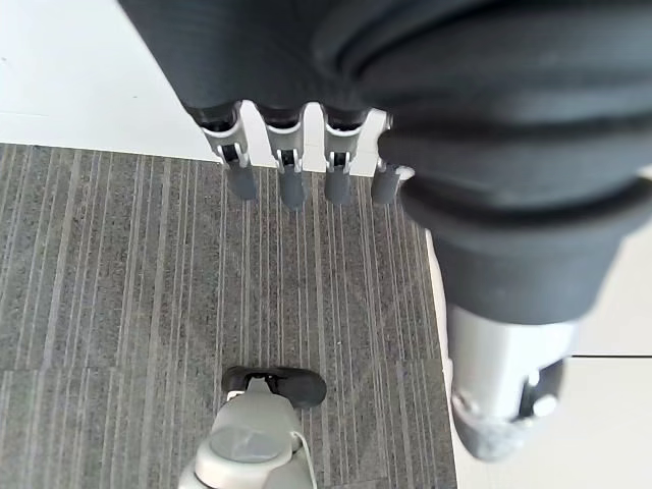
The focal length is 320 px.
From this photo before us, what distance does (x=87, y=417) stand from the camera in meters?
0.530

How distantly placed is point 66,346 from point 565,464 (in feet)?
2.608

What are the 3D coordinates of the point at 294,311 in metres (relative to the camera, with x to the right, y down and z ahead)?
(-0.078, 0.100, 0.662)

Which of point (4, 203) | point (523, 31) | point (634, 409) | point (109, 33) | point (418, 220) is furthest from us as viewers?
point (4, 203)

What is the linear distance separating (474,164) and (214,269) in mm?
654

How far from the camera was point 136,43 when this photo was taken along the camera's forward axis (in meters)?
0.433

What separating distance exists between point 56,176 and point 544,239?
2.698 ft

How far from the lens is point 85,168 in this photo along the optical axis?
2.081ft

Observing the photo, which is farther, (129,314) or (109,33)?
(129,314)

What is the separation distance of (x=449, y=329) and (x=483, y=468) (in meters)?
0.666

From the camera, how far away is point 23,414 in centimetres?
51.0

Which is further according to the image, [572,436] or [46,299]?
[46,299]

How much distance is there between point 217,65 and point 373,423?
2.250 ft

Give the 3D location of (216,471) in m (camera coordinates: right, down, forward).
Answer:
(-0.094, 0.169, 0.259)

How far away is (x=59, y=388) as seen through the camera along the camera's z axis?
531 millimetres

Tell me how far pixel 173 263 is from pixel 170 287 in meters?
0.049

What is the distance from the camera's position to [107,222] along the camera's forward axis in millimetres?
619

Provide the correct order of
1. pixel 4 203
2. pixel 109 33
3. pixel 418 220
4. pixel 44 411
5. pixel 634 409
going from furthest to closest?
pixel 4 203, pixel 44 411, pixel 109 33, pixel 634 409, pixel 418 220

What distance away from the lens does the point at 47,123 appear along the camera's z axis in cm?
57.6

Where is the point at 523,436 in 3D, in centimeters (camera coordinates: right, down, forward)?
(4.0, 3.6, 6.6)

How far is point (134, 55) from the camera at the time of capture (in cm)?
45.2

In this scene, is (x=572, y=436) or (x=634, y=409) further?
(x=572, y=436)

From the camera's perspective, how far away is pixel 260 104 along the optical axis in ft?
0.253
